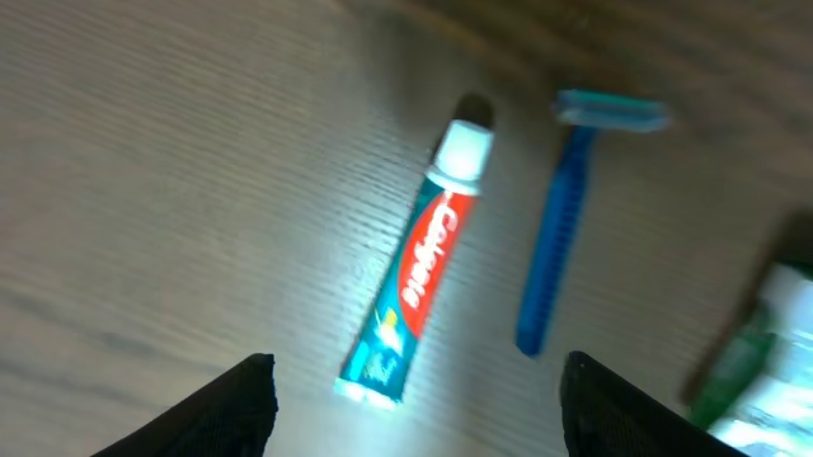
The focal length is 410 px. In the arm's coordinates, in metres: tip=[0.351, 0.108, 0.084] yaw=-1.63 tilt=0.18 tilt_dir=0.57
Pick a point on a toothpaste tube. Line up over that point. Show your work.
Toothpaste tube: pixel (371, 381)
Going straight down, the gripper lands at: (427, 258)
Error right in the picture ≈ -0.026 m
Error up in the picture ≈ -0.071 m
Picture right, in the arm's axes = (cos(yaw), sin(yaw)) = (cos(-1.63), sin(-1.63)) = (-0.059, -0.998)
Picture up, in the arm's axes = (-sin(yaw), cos(yaw)) = (0.998, -0.059)
Move = error right × picture right + error up × picture up = -0.026 × (-0.059, -0.998) + (-0.071) × (0.998, -0.059) = (-0.069, 0.030) m
New position = tip + move = (0.351, 0.108) + (-0.069, 0.030) = (0.282, 0.138) m
Length of the move = √((-0.069)² + 0.030²) = 0.075 m
Lined up already (within 0.02 m)? 0.075 ≥ 0.02, so no
